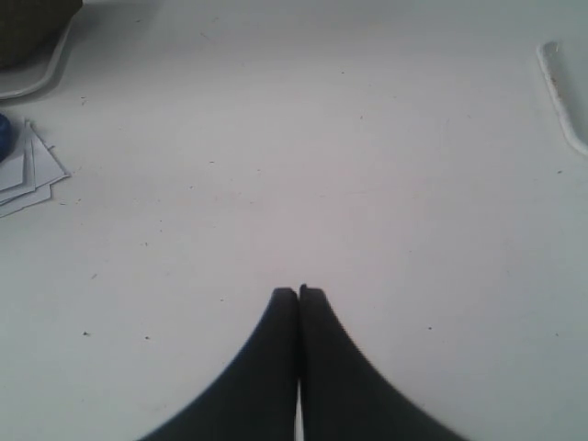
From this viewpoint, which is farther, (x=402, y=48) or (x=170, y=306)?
(x=402, y=48)

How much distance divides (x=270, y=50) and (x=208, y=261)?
29.4 centimetres

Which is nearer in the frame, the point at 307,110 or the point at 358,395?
the point at 358,395

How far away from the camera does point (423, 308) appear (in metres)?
0.258

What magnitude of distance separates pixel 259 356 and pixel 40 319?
240 mm

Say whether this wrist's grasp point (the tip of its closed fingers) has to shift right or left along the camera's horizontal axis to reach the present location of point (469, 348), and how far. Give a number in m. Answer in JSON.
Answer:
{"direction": "right", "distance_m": 0.091}

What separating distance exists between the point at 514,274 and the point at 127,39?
0.486m

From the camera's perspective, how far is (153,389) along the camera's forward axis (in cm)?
23.6

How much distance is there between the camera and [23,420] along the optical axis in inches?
9.06

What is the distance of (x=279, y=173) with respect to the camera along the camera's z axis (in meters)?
0.350

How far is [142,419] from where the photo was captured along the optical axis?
226mm

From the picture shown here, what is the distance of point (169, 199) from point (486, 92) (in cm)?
29.6

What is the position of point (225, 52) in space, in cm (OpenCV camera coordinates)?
(-7.4, -16.3, 50.2)

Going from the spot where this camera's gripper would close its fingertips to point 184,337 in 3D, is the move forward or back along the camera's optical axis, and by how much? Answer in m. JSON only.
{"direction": "forward", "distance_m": 0.135}

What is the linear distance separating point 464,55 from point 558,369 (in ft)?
1.097

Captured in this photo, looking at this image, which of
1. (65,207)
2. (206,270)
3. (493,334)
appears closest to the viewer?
(493,334)

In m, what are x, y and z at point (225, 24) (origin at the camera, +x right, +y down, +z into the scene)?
(-0.081, -0.214, 0.554)

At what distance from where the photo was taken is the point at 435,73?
1.461 ft

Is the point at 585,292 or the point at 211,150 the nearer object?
the point at 585,292

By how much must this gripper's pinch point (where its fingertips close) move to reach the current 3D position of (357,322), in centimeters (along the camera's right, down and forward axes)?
(3.5, 3.6, 13.4)

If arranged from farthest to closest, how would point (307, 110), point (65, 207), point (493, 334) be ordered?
point (307, 110) > point (65, 207) > point (493, 334)

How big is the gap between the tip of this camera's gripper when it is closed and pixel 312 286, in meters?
0.155

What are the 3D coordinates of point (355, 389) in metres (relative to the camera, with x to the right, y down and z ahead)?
(0.010, 0.030, 0.073)

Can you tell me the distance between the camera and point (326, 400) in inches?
2.72

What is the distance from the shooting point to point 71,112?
0.432 meters

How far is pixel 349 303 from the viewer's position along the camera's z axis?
26.3 centimetres

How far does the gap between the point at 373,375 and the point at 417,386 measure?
168mm
